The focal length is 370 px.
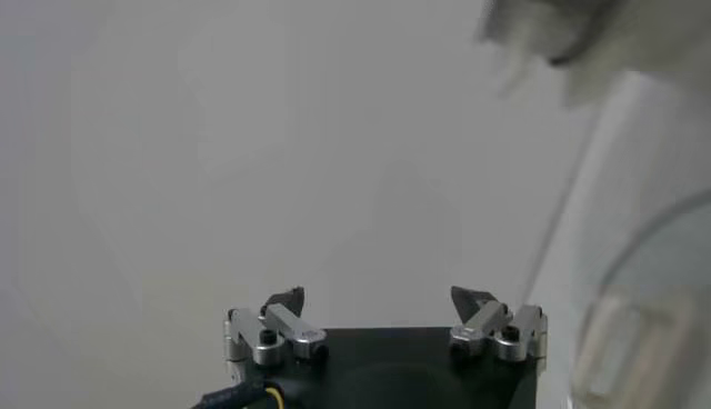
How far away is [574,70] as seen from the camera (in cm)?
27.7

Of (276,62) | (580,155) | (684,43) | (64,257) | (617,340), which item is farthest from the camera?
(64,257)

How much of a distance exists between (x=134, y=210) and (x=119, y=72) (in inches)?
10.29

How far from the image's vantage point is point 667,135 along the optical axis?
0.379 m

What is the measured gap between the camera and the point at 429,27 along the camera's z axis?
59.5 centimetres

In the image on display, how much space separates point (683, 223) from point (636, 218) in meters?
0.079

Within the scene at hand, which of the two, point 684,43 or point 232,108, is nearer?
point 684,43

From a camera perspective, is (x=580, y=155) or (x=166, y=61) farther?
(x=166, y=61)

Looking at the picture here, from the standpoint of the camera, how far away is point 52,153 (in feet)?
2.334

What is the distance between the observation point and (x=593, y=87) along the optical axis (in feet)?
0.831

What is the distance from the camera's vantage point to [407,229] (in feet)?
2.067

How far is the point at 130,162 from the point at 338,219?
1.379 feet

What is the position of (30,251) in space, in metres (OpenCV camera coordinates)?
(-0.676, 0.090, 0.743)

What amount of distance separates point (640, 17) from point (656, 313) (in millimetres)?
196

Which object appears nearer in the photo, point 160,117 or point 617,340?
point 617,340

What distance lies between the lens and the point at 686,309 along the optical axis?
242 millimetres

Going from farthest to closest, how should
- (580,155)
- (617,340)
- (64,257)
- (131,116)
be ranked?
(64,257) → (131,116) → (580,155) → (617,340)

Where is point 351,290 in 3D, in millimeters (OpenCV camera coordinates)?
(-13, 148, 658)

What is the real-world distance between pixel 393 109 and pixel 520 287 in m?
0.364

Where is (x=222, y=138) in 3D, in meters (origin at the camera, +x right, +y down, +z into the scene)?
(-0.251, -0.128, 0.670)

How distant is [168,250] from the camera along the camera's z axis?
27.79 inches

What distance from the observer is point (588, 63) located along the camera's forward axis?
10.11 inches

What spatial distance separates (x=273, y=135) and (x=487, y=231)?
16.01 inches
